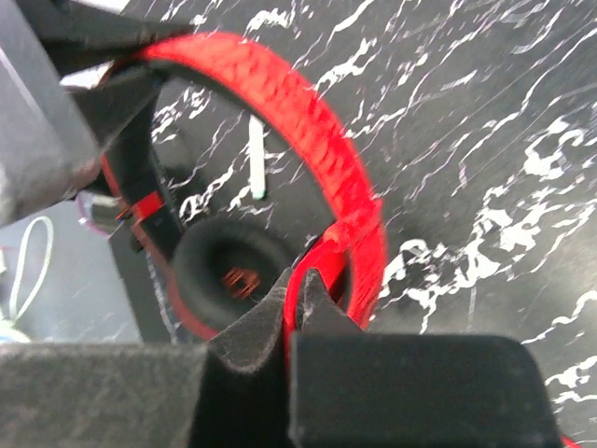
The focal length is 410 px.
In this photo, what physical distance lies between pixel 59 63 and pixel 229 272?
152 millimetres

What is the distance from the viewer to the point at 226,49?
17.1 centimetres

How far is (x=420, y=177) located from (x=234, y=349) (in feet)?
0.93

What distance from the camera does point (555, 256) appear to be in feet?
0.87

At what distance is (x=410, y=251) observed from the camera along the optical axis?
322mm

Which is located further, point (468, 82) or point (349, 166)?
point (468, 82)

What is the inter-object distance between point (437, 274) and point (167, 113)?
0.40 metres

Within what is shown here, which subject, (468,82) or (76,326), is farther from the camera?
(76,326)

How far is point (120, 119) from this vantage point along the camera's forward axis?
0.517 feet

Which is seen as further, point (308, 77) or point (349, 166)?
point (308, 77)

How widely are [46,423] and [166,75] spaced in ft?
0.58

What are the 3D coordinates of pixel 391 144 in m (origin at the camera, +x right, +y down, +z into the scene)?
(0.081, -0.069, 0.347)

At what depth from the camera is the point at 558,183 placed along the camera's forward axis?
0.27m

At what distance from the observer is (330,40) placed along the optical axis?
40.1cm

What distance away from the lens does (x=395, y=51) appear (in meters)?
0.36

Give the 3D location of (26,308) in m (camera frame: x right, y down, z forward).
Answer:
(-0.431, 0.134, 0.660)

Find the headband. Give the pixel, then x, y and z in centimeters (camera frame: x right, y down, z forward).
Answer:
(297,103), at (0.0, -5.0, 16.7)

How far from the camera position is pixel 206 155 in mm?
476

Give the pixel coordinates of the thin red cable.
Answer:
(293,285)
